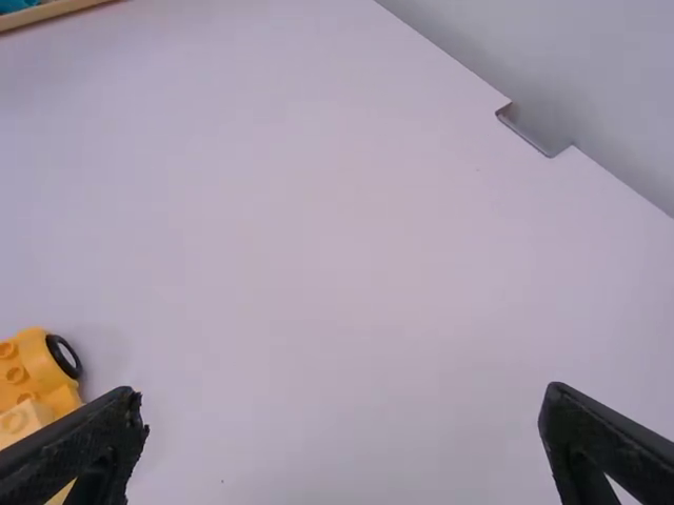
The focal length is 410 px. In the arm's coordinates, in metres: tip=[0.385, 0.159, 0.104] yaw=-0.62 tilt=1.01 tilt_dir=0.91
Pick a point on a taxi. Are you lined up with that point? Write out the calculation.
Taxi: pixel (41, 369)
Where the gripper would land if lowered vertically: (323, 467)
Gap right in the image: about -0.142 m
Gap up in the image: about 0.041 m
Image right, in the arm's axes = (cos(yaw), sin(yaw)) = (cos(-0.62), sin(-0.62)) = (0.814, -0.581)
Image up, in the arm's axes = (-sin(yaw), cos(yaw)) = (0.581, 0.814)
Move = gap right * image right + gap up * image up = -0.142 * (0.814, -0.581) + 0.041 * (0.581, 0.814) = (-0.092, 0.116) m
New position = tip + move = (0.385, 0.159) + (-0.092, 0.116) = (0.293, 0.275) m
Distance to move = sqrt((-0.092)^2 + 0.116^2) = 0.148 m
Lined up (within 0.02 m)? 0.148 >= 0.02, so no
